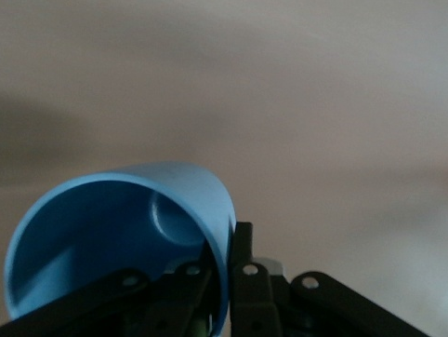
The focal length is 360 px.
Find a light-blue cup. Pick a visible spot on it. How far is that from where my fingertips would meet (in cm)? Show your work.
Where the fingertips would meet: at (230, 257), depth ≈ 16.4 cm
Light-blue cup: at (145, 217), depth ≈ 21.5 cm
Forward = object depth − fingertip depth = 21.5 − 16.4 = 5.1 cm
Right of the fingertips ≈ -5.4 cm
Down from the fingertips ≈ -0.5 cm
Total distance = √(forward² + right² + down²) = √(5.1² + (-5.4)² + (-0.5)²) = 7.4 cm
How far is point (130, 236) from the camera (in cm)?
19.8
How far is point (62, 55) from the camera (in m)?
0.259
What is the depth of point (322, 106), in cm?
42.7
